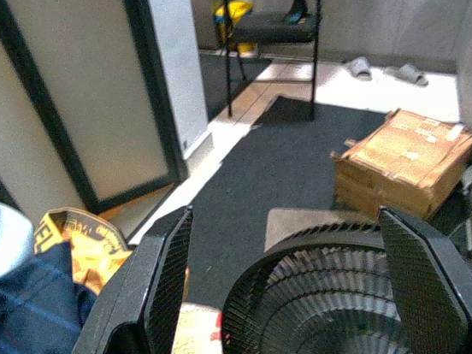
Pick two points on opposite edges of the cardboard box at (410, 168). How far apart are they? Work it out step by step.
True size ≈ 32.8 cm
Opposite edges: (343, 153), (458, 180)
Size in the image = √((458 - 343)² + (180 - 153)²) = 118 px
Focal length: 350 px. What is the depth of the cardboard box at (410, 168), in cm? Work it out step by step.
Depth = focal length · true size / size in the image = 350 · 32.8 / 118 = 97.3 cm
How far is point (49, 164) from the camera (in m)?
0.924
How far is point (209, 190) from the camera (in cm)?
122.3
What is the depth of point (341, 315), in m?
0.320
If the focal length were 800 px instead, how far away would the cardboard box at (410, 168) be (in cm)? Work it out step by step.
Depth = focal length · true size / size in the image = 800 · 32.8 / 118 = 222.4 cm
